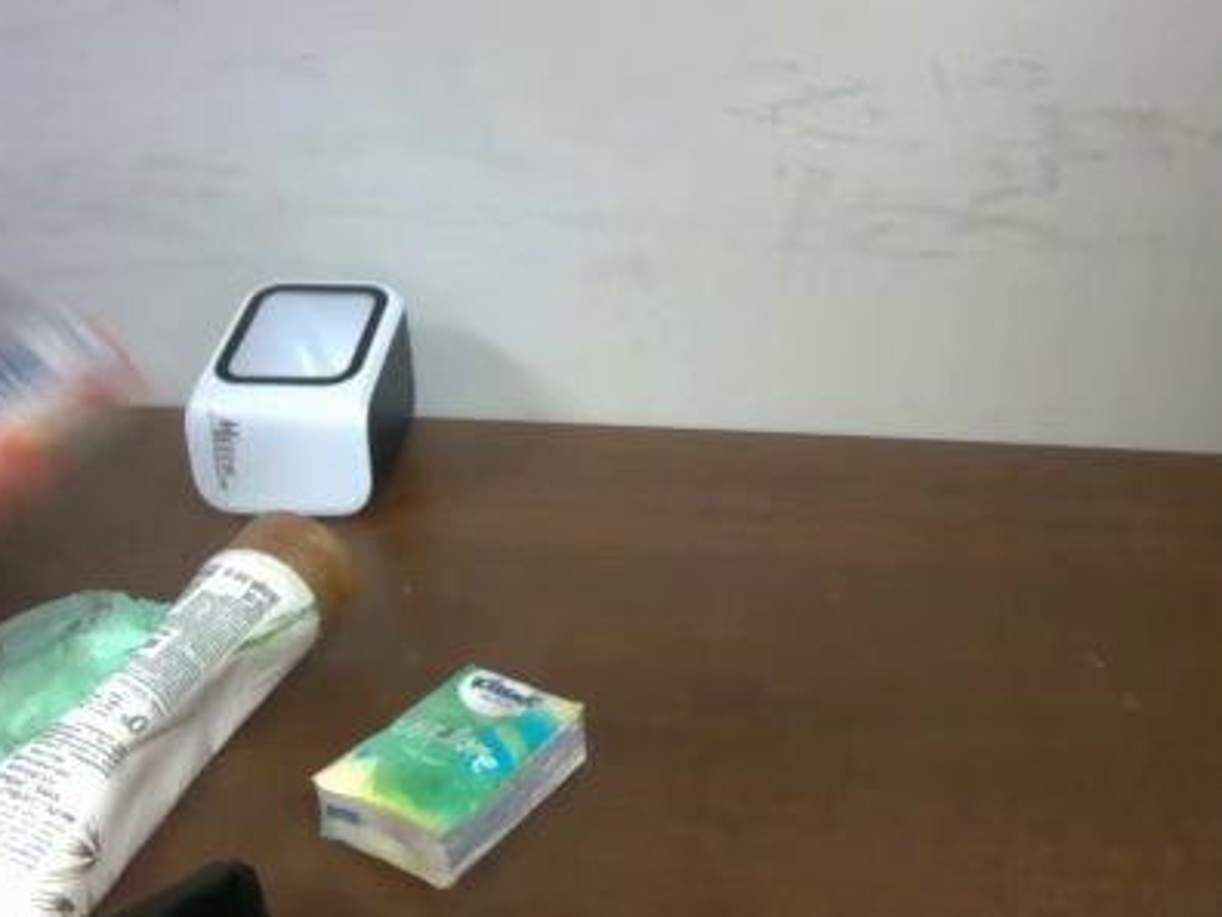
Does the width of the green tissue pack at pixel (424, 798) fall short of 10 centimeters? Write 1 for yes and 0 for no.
1
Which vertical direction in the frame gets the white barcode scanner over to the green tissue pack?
down
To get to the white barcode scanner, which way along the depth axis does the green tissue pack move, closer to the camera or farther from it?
farther
